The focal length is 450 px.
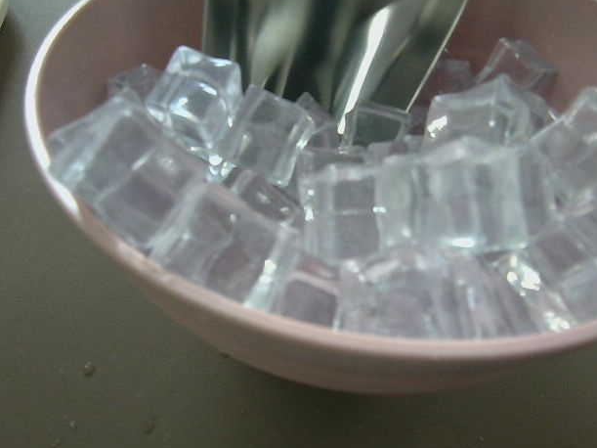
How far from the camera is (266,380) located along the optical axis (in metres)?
0.198

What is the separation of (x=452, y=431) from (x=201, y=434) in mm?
107

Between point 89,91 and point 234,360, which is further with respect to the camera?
point 234,360

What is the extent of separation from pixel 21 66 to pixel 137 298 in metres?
0.155

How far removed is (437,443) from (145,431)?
123 mm

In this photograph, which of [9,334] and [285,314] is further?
[9,334]

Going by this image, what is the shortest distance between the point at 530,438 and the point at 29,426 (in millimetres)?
212

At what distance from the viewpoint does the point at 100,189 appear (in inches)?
4.01

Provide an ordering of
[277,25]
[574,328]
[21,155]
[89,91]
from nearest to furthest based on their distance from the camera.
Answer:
[574,328] → [89,91] → [277,25] → [21,155]

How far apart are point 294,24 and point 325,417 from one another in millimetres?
161

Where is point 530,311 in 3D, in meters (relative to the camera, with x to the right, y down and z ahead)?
(0.054, 0.020, 0.105)

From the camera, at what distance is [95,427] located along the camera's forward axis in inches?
7.29

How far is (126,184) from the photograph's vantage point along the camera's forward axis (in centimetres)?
10.5

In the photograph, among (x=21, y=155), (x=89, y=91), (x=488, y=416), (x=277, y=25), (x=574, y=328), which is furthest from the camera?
(x=21, y=155)

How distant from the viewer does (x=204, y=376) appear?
197 millimetres

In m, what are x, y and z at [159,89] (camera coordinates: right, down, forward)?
(-0.048, -0.046, 0.156)

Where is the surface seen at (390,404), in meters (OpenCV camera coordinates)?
(0.040, 0.079, 0.198)

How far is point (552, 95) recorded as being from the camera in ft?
0.618

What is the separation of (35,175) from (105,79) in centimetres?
10.8

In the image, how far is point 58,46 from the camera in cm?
12.6

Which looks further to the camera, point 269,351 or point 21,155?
point 21,155

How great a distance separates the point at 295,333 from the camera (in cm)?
8.4

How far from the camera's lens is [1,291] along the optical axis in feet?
0.668
